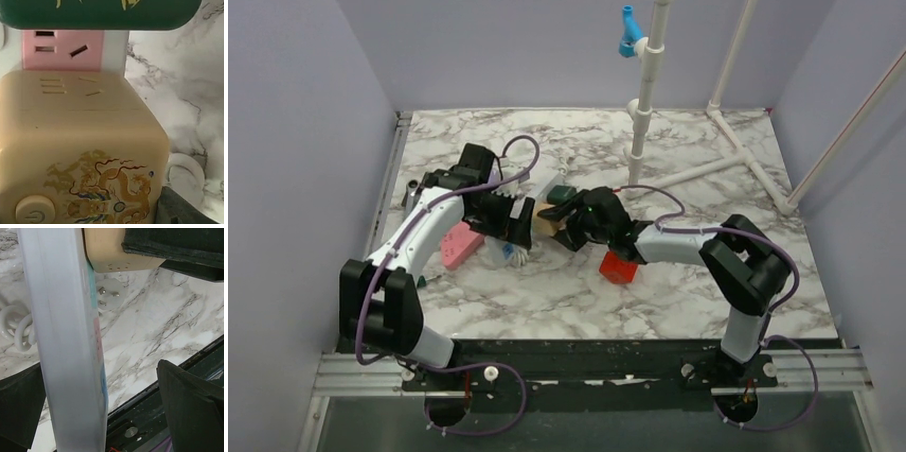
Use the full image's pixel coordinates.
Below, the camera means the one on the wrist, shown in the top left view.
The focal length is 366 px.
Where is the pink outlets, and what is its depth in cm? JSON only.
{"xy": [62, 44], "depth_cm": 13.5}
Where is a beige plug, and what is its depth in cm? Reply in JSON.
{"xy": [76, 179], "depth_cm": 11.1}
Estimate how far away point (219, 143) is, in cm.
19.6
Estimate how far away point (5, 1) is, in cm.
9.6
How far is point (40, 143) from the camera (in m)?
0.104
